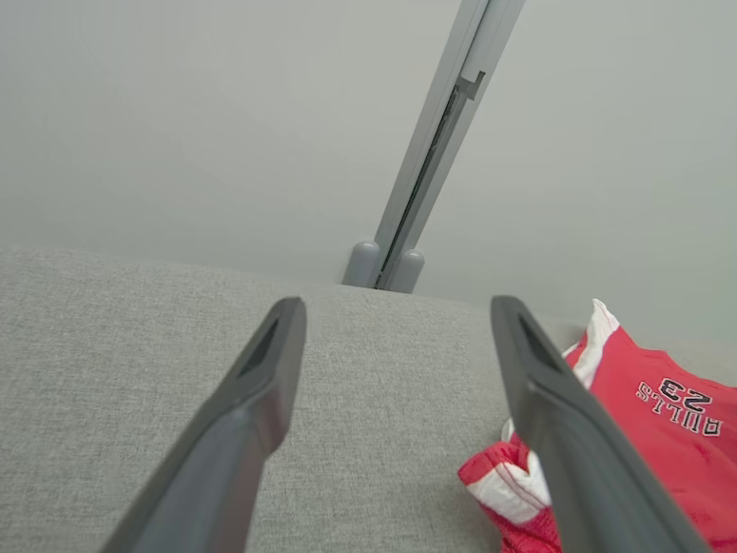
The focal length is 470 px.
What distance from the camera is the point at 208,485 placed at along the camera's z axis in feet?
0.221

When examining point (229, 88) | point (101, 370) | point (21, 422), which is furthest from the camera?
point (229, 88)

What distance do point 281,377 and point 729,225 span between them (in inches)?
37.82

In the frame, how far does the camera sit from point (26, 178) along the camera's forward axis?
1.837 ft

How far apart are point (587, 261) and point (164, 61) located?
0.682 meters

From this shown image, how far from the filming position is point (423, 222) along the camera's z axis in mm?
684

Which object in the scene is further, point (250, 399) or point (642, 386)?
point (642, 386)

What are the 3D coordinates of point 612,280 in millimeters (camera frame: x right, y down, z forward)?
(444, 7, 808)

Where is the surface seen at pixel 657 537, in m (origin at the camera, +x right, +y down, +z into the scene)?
(0.035, 0.032, 0.053)

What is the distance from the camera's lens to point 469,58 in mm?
562

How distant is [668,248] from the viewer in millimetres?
782

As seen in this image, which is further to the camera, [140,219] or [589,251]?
[589,251]

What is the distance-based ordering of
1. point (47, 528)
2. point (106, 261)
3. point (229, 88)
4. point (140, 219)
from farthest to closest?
point (140, 219), point (229, 88), point (106, 261), point (47, 528)

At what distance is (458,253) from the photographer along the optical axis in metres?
0.726

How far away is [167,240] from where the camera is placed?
2.085 ft

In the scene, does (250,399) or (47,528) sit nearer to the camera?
(250,399)

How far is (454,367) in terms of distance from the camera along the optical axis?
0.301 m

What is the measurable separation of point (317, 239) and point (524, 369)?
0.605 metres

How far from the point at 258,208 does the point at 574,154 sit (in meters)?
0.452

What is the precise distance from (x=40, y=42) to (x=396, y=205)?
0.432m

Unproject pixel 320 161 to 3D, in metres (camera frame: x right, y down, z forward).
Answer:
(-0.059, -0.147, 0.603)

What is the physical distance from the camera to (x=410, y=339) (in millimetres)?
319

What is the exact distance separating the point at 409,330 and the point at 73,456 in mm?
204
